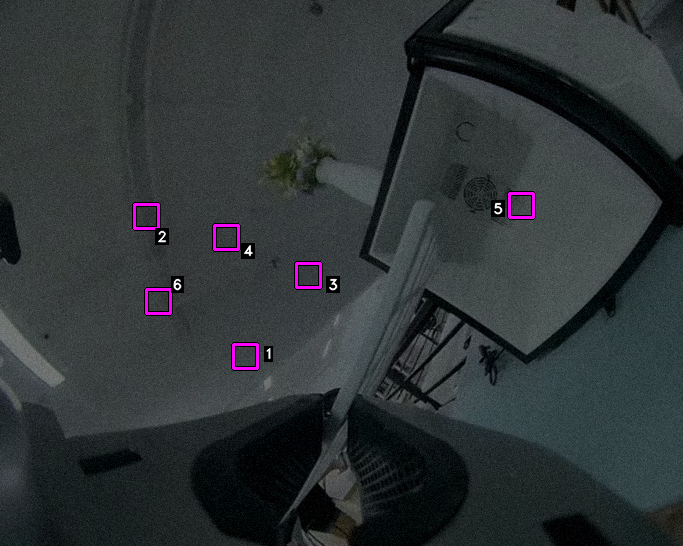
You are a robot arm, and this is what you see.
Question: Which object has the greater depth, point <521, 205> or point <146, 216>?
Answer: Point <146, 216>

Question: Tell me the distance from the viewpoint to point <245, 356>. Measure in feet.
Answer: Around 8.1ft

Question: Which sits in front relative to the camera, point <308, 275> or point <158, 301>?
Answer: Point <158, 301>

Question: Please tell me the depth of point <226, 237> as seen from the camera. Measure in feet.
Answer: Around 8.1ft

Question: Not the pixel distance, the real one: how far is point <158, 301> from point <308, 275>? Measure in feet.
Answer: Around 7.6ft

